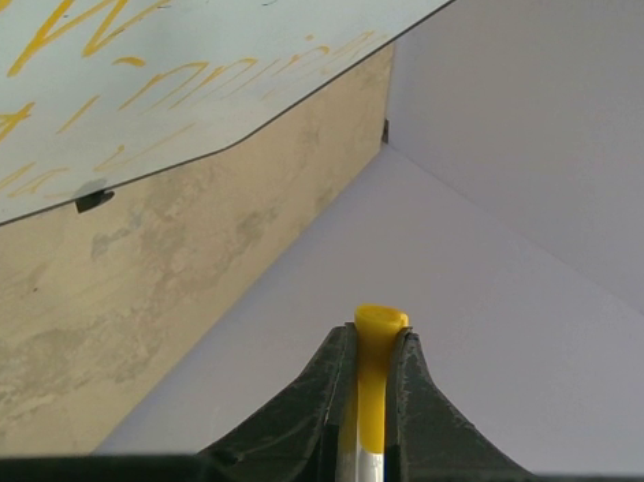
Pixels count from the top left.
The photo places the yellow cap at (372,383) at a depth of 5 inches.
The photo places the spot at pixel (591,264) at a depth of 35 inches.
The photo places the spot at pixel (585,144) at a depth of 29 inches.
The photo places the spot at pixel (196,411) at a depth of 34 inches.
